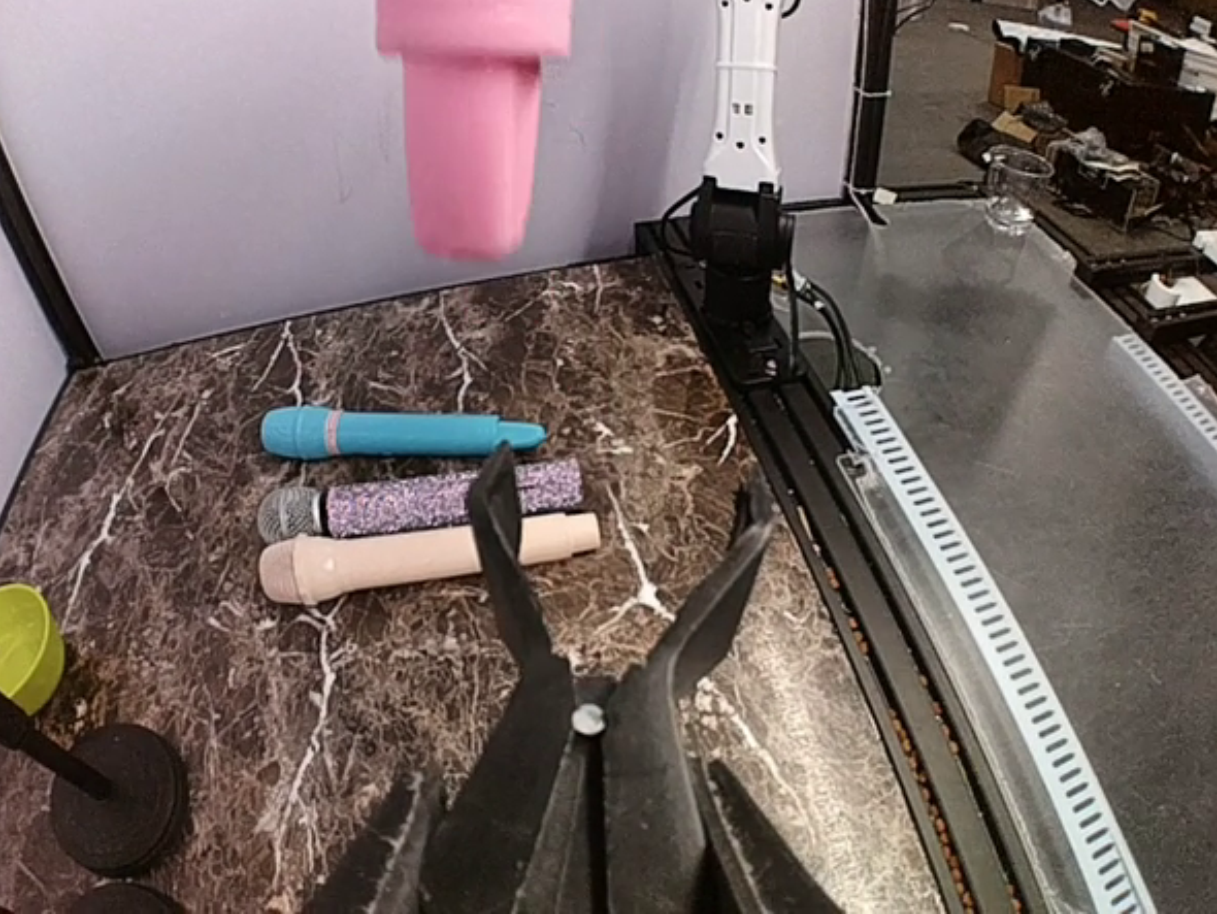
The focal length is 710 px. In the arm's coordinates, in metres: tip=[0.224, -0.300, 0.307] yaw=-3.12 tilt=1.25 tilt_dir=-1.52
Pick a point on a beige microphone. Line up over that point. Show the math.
Beige microphone: pixel (308, 568)
Spot straight below the gripper: (567, 797)
Offset right in the image ≈ -0.192 m
Offset up in the image ≈ 0.232 m
Image right, in the arm's axes = (cos(yaw), sin(yaw)) = (cos(-3.12), sin(-3.12)) = (-1.000, -0.022)
Image up, in the arm's axes = (-sin(yaw), cos(yaw)) = (0.022, -1.000)
Move = offset right * image right + offset up * image up = -0.192 * (-1.000, -0.022) + 0.232 * (0.022, -1.000) = (0.197, -0.228) m
Target = tip + move = (0.224, -0.300) + (0.197, -0.228) = (0.421, -0.528) m
Length of the move = sqrt(0.197^2 + (-0.228)^2) = 0.301 m
Lined up before the move (within 0.02 m)? 0.301 >= 0.02, so no
